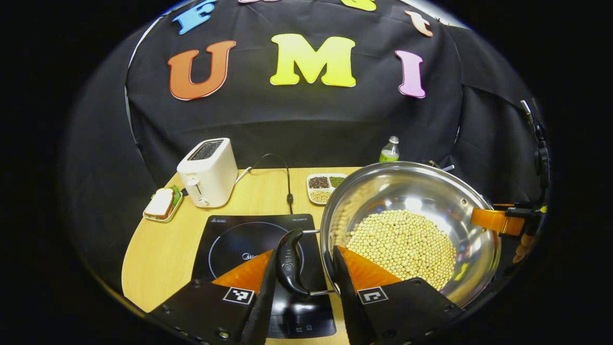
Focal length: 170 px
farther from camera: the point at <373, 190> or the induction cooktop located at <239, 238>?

induction cooktop located at <239, 238>

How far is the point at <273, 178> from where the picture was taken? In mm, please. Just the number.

615

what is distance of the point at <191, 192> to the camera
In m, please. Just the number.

0.403

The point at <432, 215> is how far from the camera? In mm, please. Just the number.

207

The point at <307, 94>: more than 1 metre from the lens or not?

nope

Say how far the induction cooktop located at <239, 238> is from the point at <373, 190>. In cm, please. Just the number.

29.4

